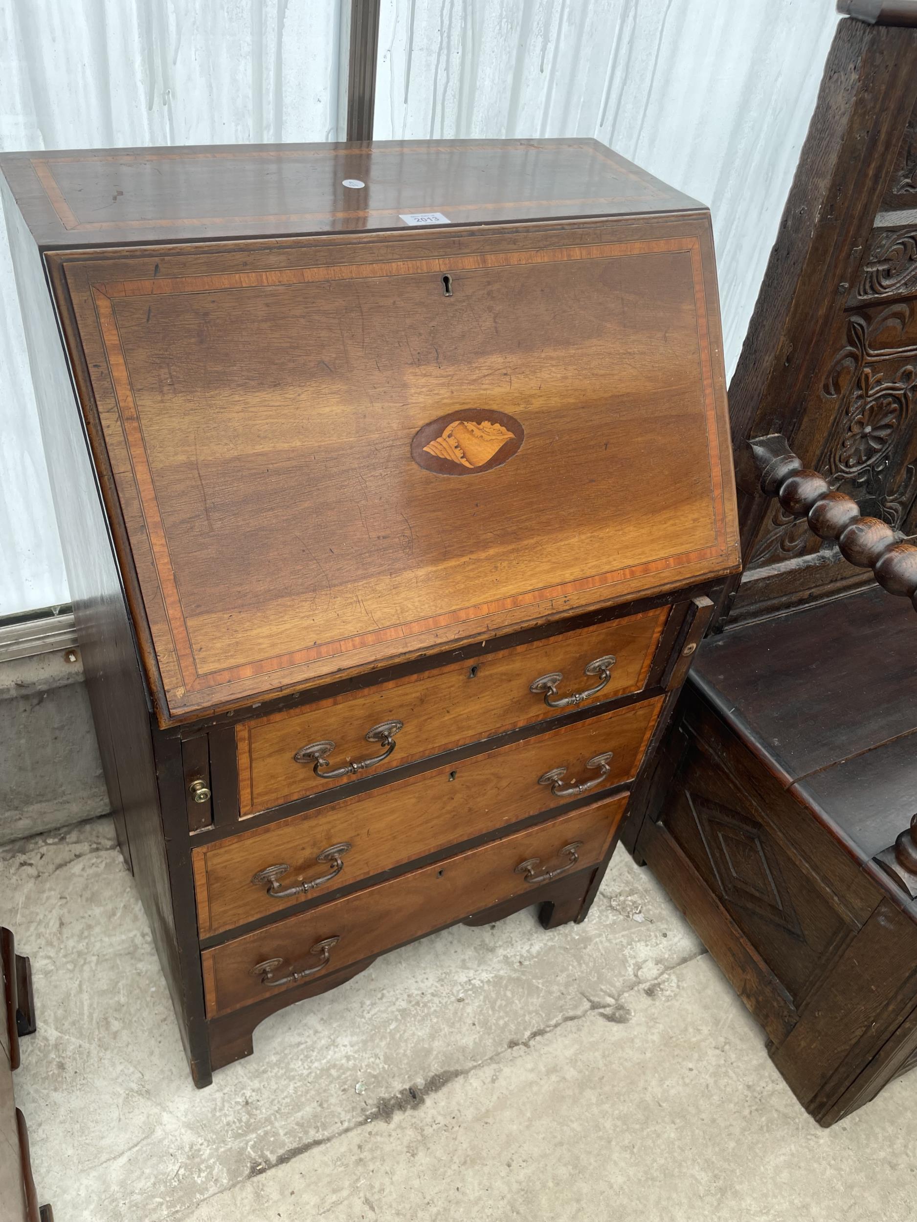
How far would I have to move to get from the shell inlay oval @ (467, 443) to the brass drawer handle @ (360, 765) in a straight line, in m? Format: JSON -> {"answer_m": 0.40}
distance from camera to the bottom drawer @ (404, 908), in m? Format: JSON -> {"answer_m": 1.75}
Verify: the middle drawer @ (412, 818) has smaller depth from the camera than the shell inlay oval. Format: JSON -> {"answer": false}
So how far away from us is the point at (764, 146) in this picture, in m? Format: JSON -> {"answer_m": 2.11}
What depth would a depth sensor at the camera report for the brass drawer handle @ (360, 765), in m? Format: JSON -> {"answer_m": 1.44}
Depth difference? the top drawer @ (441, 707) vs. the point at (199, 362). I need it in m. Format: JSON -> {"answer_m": 0.21}
